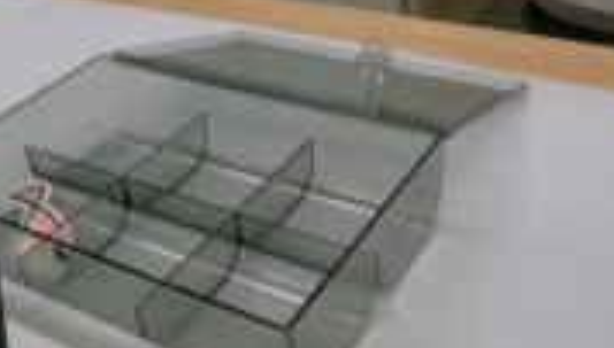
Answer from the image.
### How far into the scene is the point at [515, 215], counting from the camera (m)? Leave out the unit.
0.323

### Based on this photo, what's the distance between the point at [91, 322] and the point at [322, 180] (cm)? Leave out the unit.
11.9

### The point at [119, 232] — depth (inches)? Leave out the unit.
12.6

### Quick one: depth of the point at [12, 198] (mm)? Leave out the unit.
334

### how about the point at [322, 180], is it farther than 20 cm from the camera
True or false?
true

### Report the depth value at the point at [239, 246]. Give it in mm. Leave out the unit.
297

